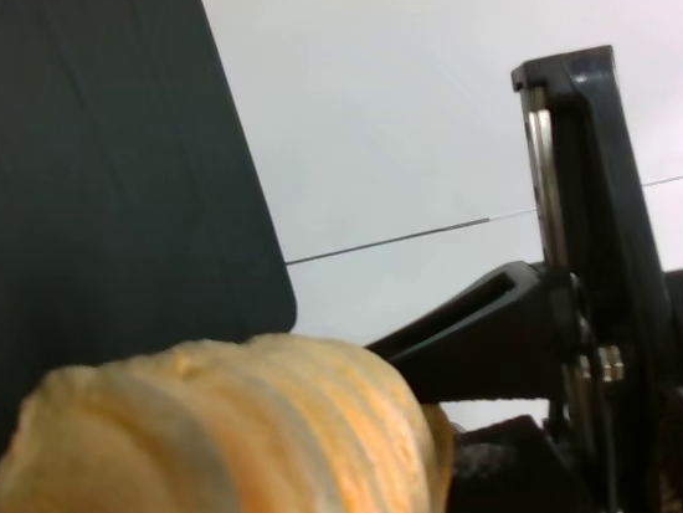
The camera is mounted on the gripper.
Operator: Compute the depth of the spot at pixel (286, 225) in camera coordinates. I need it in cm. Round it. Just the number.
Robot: 74
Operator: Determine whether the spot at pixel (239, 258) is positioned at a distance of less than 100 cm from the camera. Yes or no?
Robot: yes
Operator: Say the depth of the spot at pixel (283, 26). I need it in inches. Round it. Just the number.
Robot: 27
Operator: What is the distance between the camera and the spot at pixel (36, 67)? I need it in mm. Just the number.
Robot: 429
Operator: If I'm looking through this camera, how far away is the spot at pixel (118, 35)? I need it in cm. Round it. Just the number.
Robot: 51
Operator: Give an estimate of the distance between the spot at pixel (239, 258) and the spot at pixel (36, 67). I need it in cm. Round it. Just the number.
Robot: 24
